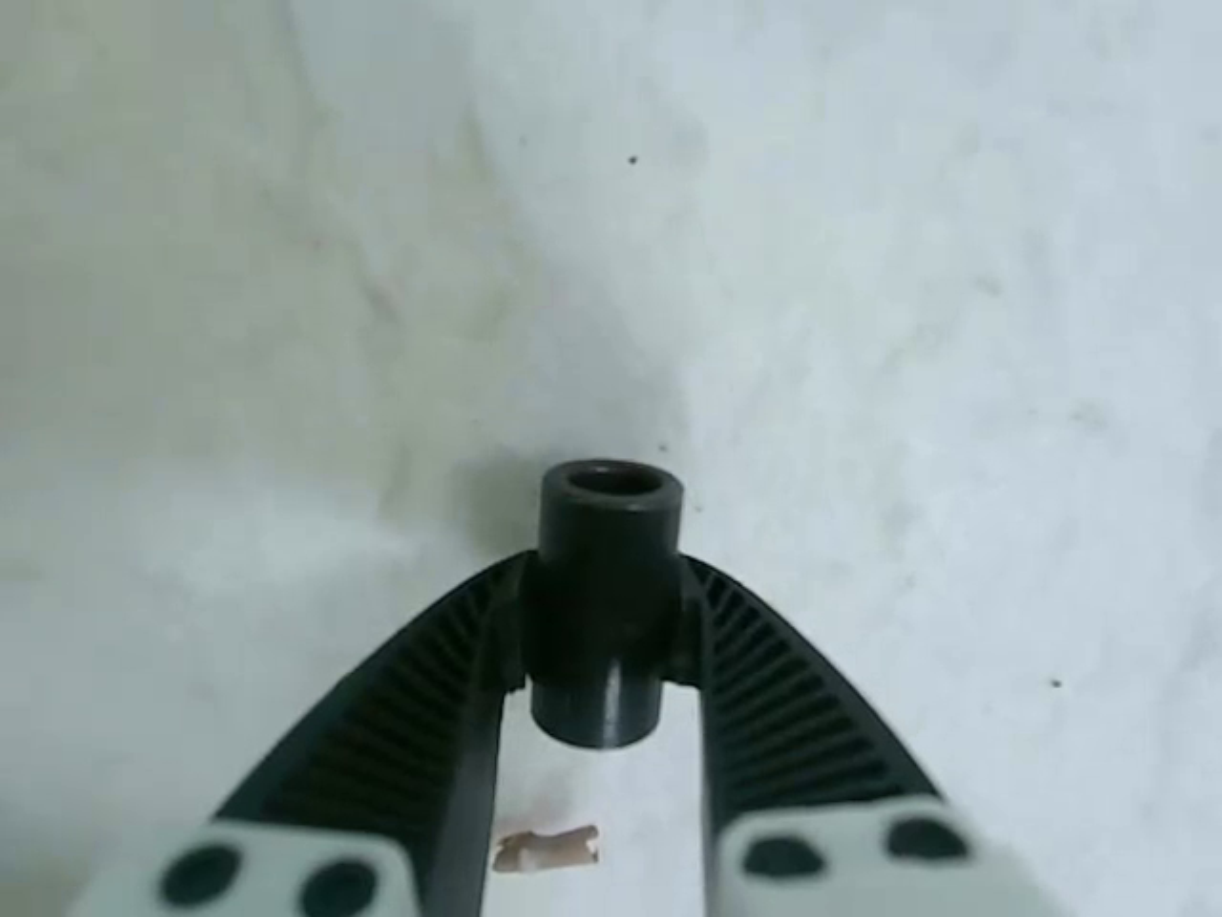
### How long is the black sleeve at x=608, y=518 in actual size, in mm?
approximately 39 millimetres

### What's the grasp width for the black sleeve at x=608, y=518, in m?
approximately 0.021 metres

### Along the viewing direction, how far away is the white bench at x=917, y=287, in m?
approximately 0.120 metres

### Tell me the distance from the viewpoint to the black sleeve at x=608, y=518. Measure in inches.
approximately 4.2 inches

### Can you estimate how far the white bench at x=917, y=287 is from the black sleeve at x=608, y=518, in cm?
approximately 5.4 centimetres

